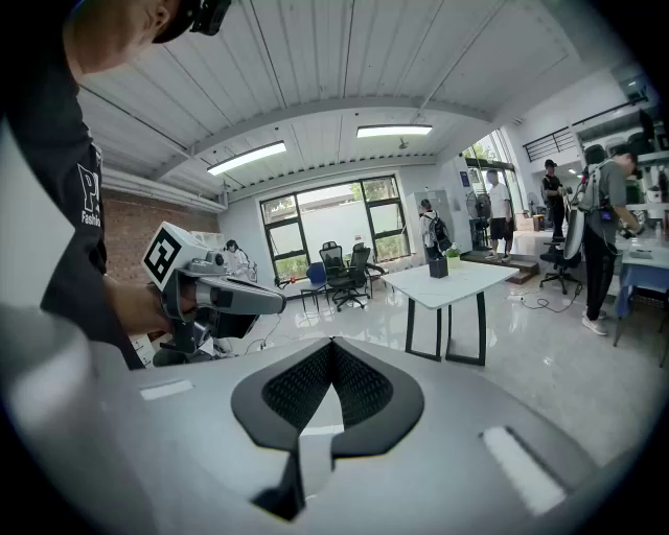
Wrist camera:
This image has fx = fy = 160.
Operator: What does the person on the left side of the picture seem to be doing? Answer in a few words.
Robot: Operating a hand-held gripper device
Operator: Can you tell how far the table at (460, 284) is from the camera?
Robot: 0.72 metres
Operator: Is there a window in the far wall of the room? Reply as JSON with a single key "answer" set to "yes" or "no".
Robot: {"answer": "yes"}
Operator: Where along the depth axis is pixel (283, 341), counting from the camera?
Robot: 1.94 metres
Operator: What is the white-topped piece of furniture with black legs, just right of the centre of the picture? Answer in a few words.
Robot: A table
